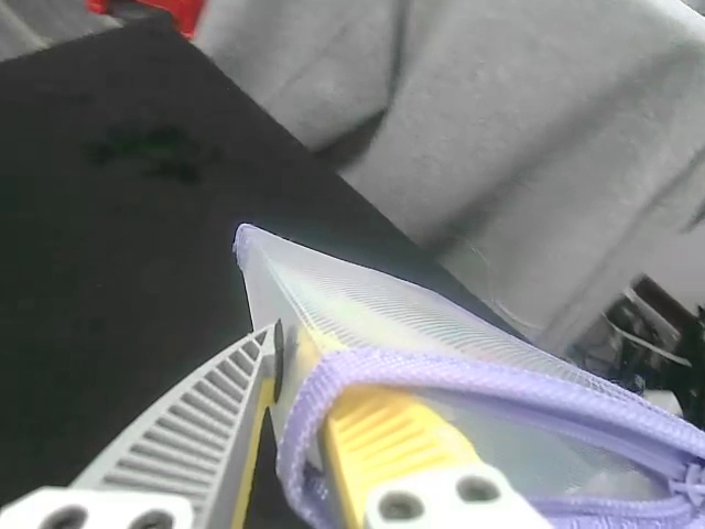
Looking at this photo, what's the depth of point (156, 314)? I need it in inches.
Estimated at 13.6in.

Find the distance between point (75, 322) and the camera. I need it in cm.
Close to 33.0cm.

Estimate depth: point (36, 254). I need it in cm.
Maybe 34.6cm.

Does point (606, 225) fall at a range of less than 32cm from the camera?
no

